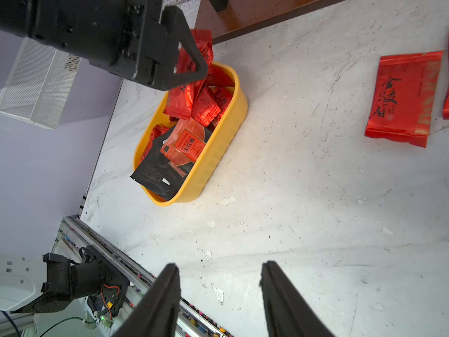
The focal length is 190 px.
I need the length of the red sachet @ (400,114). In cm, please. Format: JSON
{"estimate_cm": 10.4}

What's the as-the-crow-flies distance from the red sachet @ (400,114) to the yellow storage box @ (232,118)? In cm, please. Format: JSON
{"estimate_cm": 20.4}

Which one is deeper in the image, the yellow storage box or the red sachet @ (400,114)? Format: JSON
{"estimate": "yellow storage box"}

